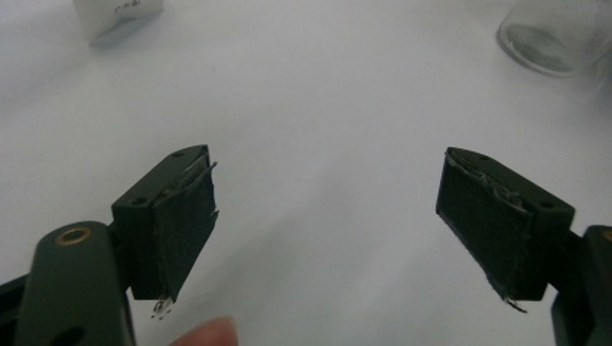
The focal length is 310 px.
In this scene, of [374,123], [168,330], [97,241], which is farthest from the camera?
[374,123]

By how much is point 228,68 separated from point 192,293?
0.139m

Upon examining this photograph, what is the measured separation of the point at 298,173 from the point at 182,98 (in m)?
0.082

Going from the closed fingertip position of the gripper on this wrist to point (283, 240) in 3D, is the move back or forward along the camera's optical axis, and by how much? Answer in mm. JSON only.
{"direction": "forward", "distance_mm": 39}

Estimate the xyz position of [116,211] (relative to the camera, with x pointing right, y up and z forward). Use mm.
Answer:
(-41, -8, 67)

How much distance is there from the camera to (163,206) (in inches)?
2.79

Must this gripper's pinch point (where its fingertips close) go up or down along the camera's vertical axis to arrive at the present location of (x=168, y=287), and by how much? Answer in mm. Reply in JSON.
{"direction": "down", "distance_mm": 32}

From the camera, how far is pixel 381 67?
0.229 meters

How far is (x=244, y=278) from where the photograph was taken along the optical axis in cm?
13.4

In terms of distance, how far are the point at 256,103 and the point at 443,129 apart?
0.399 ft

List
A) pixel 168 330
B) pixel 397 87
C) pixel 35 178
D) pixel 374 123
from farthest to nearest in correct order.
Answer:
pixel 397 87, pixel 374 123, pixel 35 178, pixel 168 330

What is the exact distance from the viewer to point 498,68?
25.2cm

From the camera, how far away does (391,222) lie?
6.32 inches

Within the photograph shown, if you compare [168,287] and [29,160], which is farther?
[29,160]

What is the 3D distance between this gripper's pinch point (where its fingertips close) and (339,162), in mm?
70

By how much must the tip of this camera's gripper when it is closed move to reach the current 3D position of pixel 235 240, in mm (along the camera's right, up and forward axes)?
(-37, -35, 35)

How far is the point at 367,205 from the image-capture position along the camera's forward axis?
0.164m

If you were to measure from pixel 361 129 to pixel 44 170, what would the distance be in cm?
16.6

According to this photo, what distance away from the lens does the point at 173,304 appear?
126 mm

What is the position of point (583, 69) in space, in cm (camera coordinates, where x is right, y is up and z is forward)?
(22.8, 8.5, 25.5)

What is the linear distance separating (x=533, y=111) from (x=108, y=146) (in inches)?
10.97

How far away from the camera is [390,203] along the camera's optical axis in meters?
0.167

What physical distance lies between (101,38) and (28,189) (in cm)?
11.1

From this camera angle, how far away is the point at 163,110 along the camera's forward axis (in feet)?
0.576

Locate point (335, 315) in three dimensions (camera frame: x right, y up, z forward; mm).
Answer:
(13, -60, 133)

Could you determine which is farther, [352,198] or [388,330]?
[352,198]

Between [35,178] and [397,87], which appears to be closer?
[35,178]
